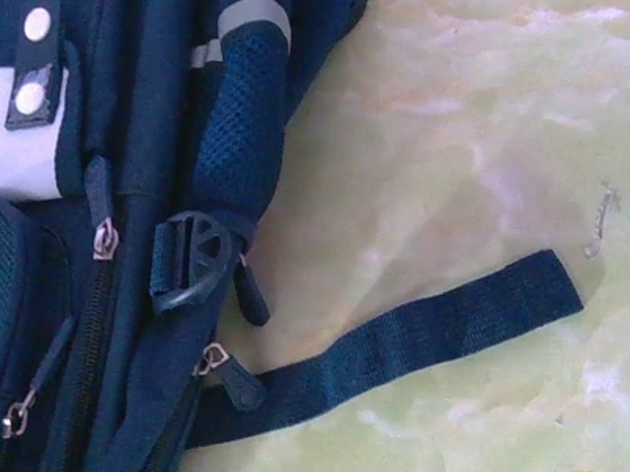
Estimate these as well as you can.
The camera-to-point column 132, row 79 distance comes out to 0.247 meters.
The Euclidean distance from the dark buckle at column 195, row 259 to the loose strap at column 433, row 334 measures 0.088 meters.
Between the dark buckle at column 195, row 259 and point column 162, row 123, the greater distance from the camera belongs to point column 162, row 123.
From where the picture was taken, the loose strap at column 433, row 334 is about 0.219 meters away.
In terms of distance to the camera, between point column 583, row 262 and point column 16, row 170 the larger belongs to point column 16, row 170.
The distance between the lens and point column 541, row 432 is 0.199 meters.
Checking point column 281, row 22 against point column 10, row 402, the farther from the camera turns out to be point column 281, row 22.
